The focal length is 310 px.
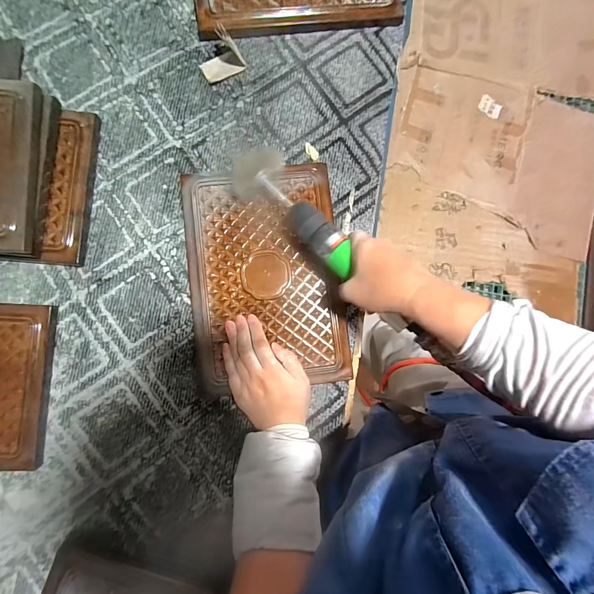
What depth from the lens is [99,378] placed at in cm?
43.3

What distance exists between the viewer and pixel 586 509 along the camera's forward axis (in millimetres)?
156

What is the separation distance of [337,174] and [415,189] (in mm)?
1057

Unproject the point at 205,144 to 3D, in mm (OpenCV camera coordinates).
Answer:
(-136, -229, 469)

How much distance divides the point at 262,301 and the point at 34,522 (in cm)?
41.8

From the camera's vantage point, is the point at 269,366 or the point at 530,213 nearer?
the point at 269,366

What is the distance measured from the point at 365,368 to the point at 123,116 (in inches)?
33.42

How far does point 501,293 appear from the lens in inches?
54.41

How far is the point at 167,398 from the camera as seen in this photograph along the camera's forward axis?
437 millimetres

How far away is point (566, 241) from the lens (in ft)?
4.747

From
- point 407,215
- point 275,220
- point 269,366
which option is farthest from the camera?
point 407,215

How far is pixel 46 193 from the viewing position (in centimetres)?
41.3

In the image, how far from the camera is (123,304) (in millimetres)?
440

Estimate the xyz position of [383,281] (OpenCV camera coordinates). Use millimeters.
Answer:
(86, -16, 312)

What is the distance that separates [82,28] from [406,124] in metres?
1.297

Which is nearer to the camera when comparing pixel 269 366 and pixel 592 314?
pixel 269 366

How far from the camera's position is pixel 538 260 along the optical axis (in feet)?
4.713

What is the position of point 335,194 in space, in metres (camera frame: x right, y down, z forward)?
(0.059, -0.155, 0.474)

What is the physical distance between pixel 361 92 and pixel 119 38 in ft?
1.215

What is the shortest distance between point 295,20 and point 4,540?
838 millimetres

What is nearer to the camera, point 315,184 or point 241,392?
point 241,392

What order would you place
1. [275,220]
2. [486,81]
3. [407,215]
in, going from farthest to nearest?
[486,81] → [407,215] → [275,220]

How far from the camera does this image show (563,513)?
0.162m
